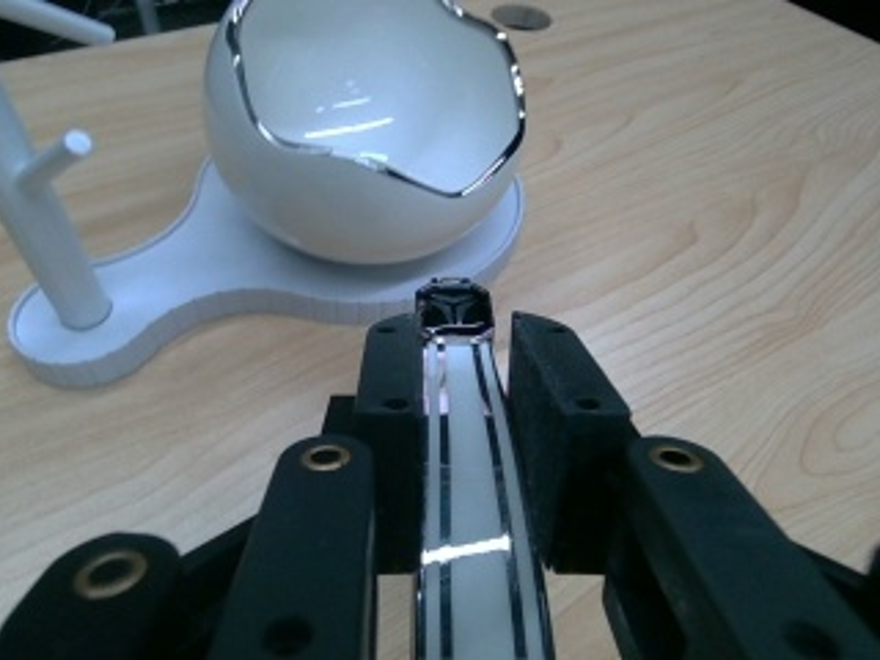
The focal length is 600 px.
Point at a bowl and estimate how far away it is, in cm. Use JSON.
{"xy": [364, 92], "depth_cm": 28.8}
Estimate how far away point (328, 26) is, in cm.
26.6
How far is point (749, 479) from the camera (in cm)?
23.1
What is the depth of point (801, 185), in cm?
35.7
